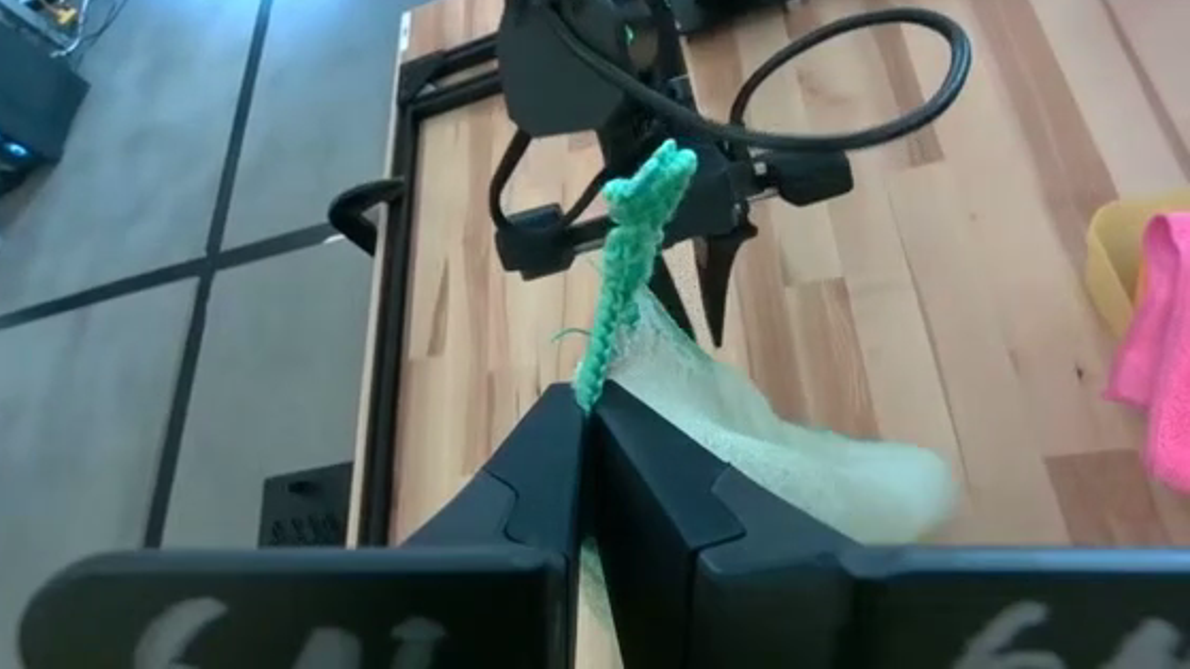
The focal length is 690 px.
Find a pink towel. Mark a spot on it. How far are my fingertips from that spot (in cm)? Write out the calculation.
Where the fingertips would meet: at (579, 413), depth ≈ 11.0 cm
Pink towel: at (1150, 373), depth ≈ 35.9 cm
Ahead = object depth − fingertip depth = 35.9 − 11.0 = 24.9 cm
Right of the fingertips ≈ 32.4 cm
Down from the fingertips ≈ 2.4 cm
Straight-line distance = √(ahead² + right² + down²) = √(24.9² + 32.4² + 2.4²) = 40.9 cm
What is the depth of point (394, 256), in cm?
71.9
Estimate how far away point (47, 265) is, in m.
2.69
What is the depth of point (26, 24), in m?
3.27
